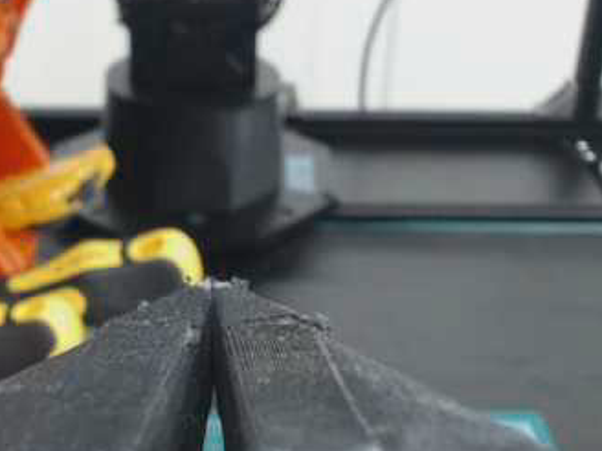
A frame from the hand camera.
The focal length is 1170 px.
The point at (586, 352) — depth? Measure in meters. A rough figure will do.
0.72 meters
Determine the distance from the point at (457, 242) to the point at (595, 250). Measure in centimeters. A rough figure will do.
10 centimeters
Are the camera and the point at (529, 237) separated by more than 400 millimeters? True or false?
true
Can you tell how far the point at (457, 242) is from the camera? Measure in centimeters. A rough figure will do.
83 centimeters
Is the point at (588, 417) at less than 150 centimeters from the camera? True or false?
true
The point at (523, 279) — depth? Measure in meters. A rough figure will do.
0.79 meters
